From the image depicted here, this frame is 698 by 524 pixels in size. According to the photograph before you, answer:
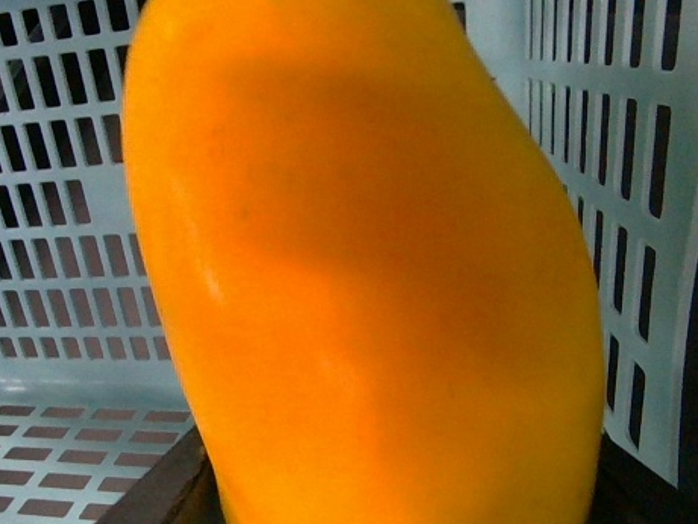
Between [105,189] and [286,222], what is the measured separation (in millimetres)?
247

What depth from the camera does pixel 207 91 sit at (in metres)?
0.066

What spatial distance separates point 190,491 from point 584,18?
0.165 m

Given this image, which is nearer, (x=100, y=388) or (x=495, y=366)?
(x=495, y=366)

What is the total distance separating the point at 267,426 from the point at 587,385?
3.7cm

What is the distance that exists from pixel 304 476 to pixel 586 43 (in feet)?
0.518

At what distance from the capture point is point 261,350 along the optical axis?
0.065m

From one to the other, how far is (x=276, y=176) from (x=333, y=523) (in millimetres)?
38

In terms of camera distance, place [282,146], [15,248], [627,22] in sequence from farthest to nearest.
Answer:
[15,248]
[627,22]
[282,146]

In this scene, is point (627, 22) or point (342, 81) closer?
point (342, 81)

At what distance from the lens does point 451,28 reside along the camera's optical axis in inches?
2.81

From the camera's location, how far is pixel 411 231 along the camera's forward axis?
64 mm

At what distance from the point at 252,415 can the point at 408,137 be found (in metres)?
0.035

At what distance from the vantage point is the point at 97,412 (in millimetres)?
316

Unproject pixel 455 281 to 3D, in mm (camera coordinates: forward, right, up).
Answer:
(64, 11, -2)

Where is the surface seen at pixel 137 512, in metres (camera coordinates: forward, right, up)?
(0.069, -0.025, -0.030)

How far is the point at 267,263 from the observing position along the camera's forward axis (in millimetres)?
64

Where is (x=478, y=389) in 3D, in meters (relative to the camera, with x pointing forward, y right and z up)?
(0.065, 0.014, -0.014)

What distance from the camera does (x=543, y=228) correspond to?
0.222 ft

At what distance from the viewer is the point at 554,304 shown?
0.068 m

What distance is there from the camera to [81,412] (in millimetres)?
317

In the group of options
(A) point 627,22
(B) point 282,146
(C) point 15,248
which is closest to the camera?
(B) point 282,146

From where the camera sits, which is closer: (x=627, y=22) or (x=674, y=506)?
(x=674, y=506)
